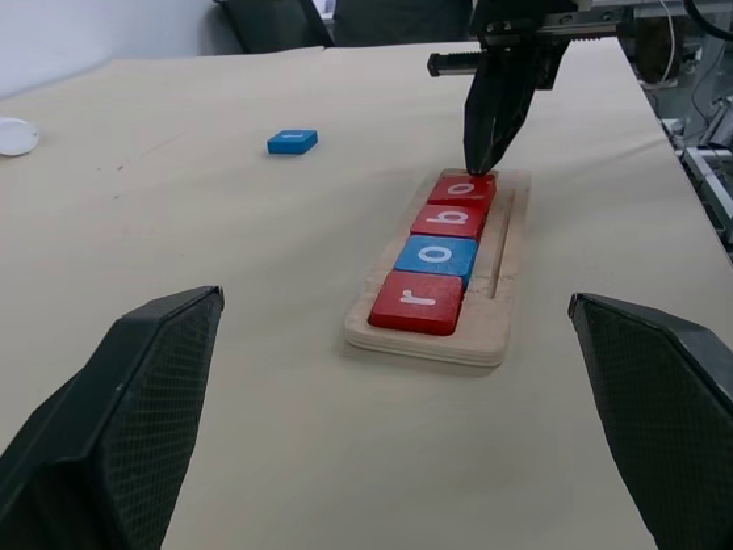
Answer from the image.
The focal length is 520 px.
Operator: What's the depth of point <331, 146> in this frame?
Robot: 38.4 centimetres
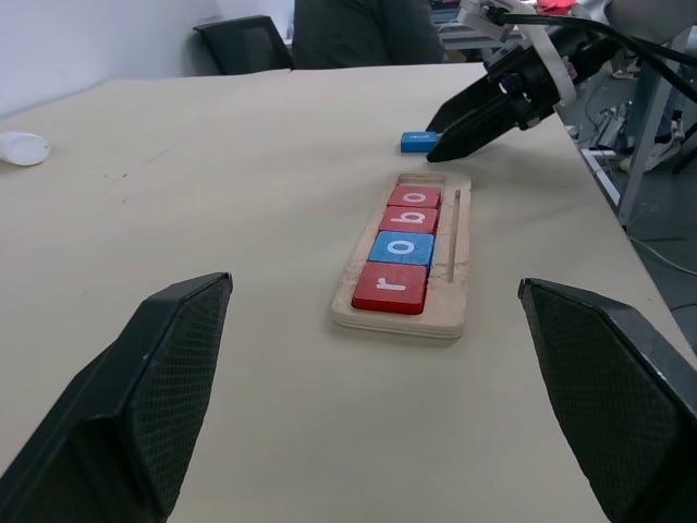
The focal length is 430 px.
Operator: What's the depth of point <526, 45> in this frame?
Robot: 28.1 centimetres
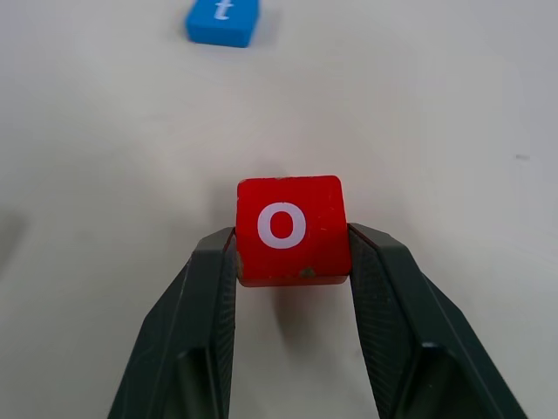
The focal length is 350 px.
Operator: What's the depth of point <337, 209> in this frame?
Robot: 9.9 centimetres
